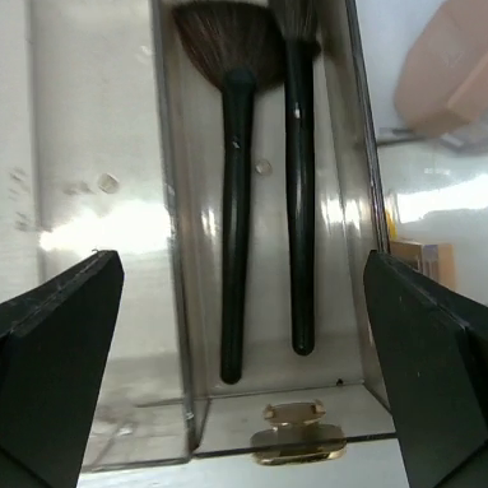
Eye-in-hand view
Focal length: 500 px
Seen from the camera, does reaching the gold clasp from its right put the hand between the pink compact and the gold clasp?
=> Yes
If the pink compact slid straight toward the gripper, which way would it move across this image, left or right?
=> Left
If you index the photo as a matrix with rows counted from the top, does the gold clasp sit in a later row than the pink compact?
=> Yes
